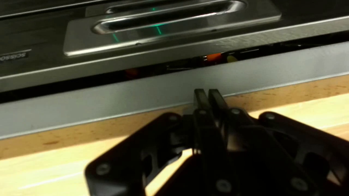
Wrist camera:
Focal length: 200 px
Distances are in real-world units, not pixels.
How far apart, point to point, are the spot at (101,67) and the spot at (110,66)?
0.8 centimeters
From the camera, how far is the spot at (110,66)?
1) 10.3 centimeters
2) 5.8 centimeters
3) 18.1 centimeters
3
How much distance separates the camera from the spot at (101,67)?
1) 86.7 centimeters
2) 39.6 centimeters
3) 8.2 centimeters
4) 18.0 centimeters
4
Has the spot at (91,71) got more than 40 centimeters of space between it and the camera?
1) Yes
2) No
2
